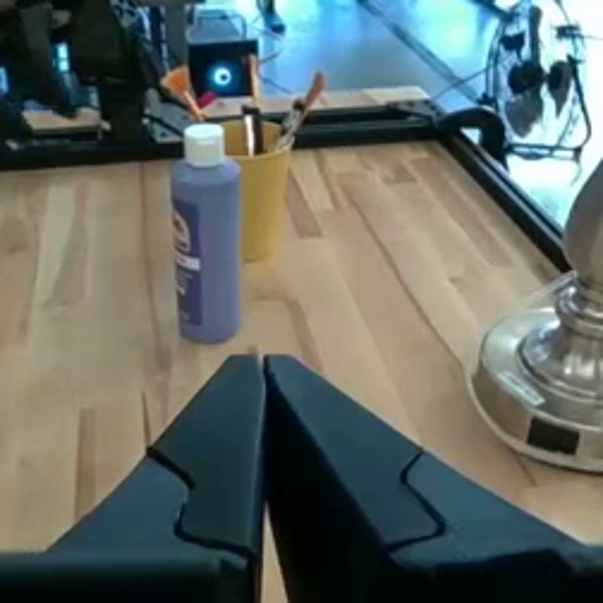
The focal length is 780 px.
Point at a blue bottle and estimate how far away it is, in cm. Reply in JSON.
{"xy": [209, 175], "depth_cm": 52.7}
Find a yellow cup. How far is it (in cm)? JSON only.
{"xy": [266, 168], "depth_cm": 64.1}
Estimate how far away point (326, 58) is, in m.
3.57
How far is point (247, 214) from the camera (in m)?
0.67
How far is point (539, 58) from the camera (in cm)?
250.3
